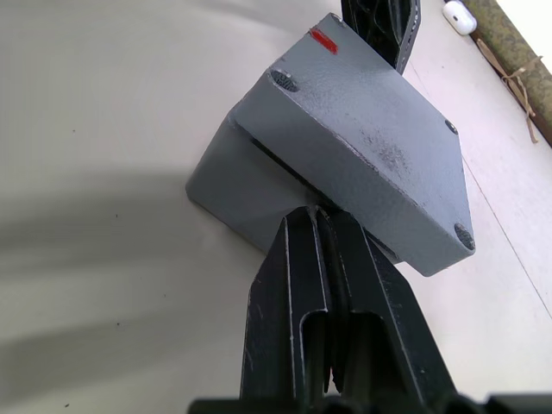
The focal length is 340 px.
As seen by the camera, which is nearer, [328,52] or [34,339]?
[34,339]

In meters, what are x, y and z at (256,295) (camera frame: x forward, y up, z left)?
(0.065, -0.017, 0.004)

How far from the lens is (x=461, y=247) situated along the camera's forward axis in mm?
91

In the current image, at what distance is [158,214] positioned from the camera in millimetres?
115

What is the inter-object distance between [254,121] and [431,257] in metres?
0.06

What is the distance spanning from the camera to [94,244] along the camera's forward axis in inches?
3.94

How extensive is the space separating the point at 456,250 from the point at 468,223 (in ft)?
0.04

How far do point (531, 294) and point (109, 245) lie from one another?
0.937 ft

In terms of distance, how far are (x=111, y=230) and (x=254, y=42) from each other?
144 millimetres

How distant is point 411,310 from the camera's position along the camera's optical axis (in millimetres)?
62

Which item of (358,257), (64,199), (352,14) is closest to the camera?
(358,257)

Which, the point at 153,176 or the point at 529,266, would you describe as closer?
the point at 153,176

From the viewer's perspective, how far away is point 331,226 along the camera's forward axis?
0.276ft

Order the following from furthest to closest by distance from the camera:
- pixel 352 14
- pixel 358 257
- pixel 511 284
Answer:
pixel 511 284 > pixel 352 14 > pixel 358 257

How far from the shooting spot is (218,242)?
12.2cm

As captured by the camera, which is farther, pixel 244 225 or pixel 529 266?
pixel 529 266

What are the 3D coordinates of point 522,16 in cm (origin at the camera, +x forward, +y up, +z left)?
(49.0, 27.5, -36.2)

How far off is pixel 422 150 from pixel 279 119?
0.185ft

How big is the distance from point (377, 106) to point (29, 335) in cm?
11.8

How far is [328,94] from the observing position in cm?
9.3

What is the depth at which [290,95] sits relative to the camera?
3.16 inches

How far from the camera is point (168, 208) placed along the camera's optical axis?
118 millimetres

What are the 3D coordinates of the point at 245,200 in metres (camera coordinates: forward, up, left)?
(0.108, 0.001, 0.010)
